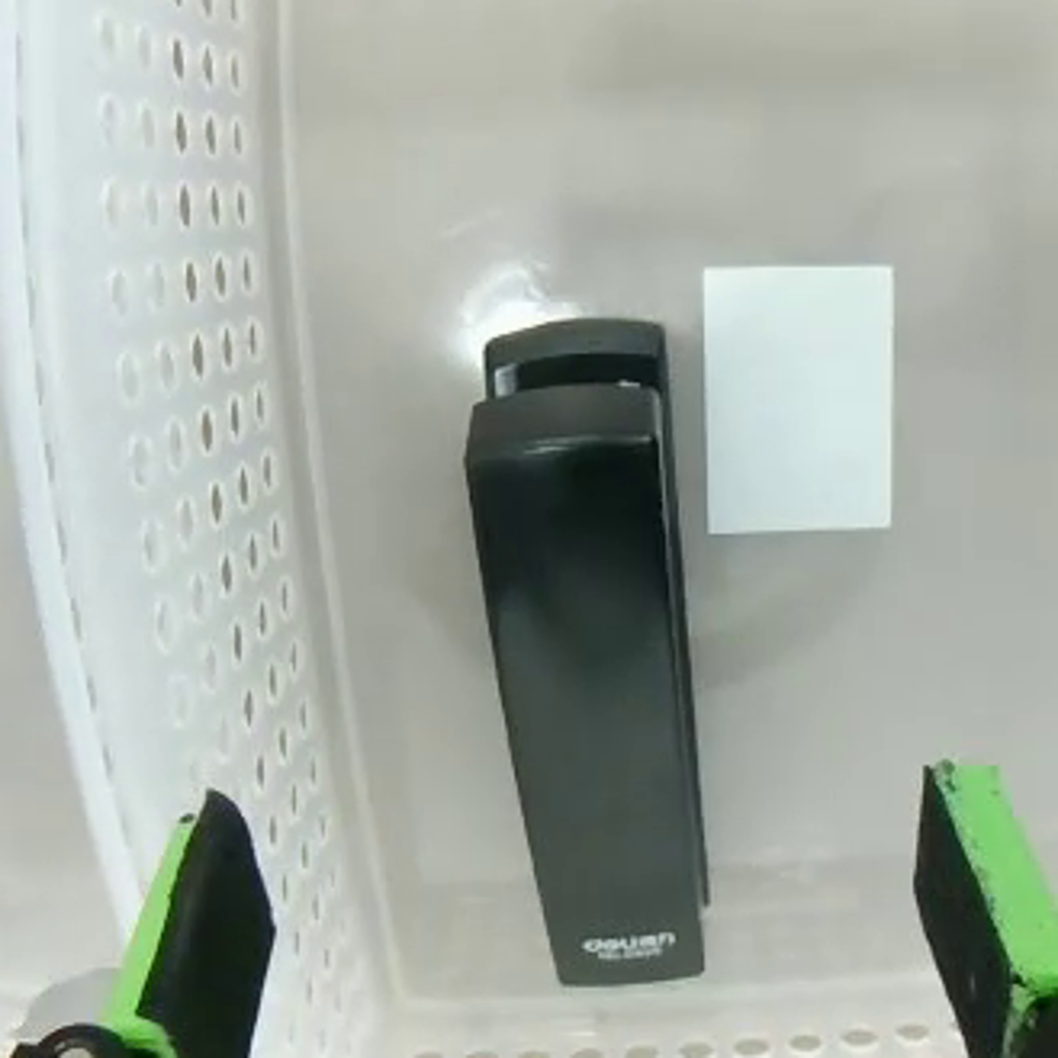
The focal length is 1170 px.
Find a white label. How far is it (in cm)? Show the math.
Pixel: (802, 339)
Opposite edges: (799, 268), (799, 528)
Span in the image = 528 − 268 = 260 px
Physical span ≈ 4.9 cm
Depth = focal length × physical span / span in the image = 1170 × 4.9 / 260 = 22.1 cm
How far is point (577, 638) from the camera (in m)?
0.17
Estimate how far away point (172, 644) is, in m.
0.16
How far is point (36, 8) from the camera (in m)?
0.12
